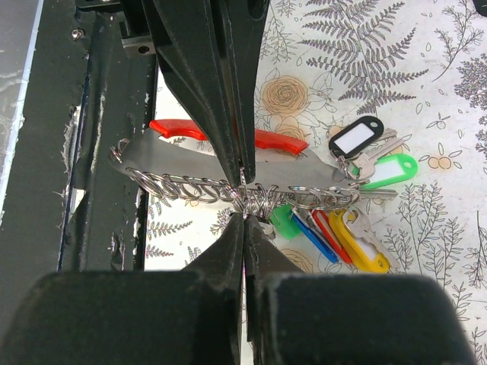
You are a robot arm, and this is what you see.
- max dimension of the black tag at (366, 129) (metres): 0.047
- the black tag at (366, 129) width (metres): 0.022
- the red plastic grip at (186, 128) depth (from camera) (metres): 0.216
